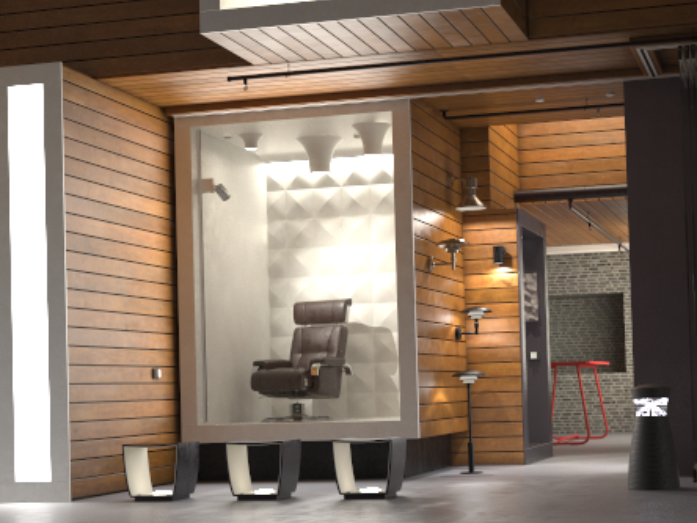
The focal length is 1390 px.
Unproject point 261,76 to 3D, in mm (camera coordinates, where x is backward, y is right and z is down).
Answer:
(-10200, -620, -1330)

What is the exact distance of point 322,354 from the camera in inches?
486

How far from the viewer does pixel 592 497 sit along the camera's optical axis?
8553 millimetres

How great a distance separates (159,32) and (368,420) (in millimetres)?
3494

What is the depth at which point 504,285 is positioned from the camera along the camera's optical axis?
40.9ft

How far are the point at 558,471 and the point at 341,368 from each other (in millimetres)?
2227

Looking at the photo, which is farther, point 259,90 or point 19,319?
point 259,90

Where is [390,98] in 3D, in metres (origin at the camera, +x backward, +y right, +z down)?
(-11.00, 0.33, -1.28)

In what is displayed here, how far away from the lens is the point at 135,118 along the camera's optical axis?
36.5 ft

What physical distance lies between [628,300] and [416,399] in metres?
9.66

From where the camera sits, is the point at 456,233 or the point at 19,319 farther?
the point at 456,233

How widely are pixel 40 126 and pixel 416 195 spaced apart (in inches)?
116

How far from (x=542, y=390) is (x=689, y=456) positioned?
11.0ft

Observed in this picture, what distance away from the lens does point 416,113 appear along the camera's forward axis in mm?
11299

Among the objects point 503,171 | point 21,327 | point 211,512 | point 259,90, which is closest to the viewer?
point 211,512

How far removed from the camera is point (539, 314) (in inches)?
537

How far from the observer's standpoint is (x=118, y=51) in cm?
1048

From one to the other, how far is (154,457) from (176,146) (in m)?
2.57

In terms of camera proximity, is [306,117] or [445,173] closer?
[306,117]

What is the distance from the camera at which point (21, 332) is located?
10.0 meters

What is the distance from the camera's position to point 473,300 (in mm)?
12553

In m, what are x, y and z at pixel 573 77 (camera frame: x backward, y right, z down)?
(-10.51, 1.71, -1.39)

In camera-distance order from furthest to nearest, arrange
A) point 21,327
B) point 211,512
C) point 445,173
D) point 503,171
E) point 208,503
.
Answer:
point 503,171
point 445,173
point 21,327
point 208,503
point 211,512
